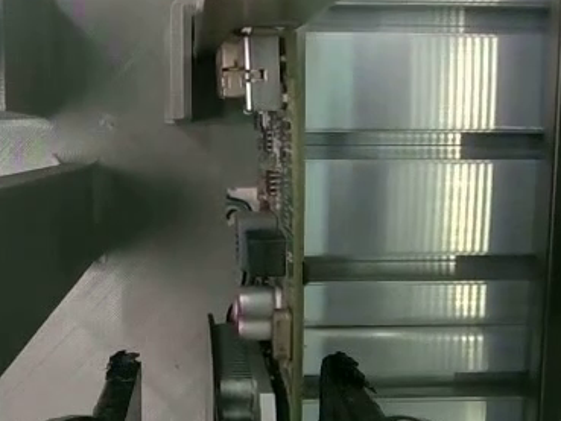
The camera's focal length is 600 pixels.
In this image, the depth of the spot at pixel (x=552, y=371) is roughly 193 mm.
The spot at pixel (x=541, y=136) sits 199 mm from the camera.
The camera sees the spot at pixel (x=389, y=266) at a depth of 201 mm.
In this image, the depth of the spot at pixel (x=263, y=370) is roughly 121 mm.
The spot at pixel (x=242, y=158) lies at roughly 184 mm from the camera.
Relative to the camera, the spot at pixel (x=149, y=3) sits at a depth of 174 mm.
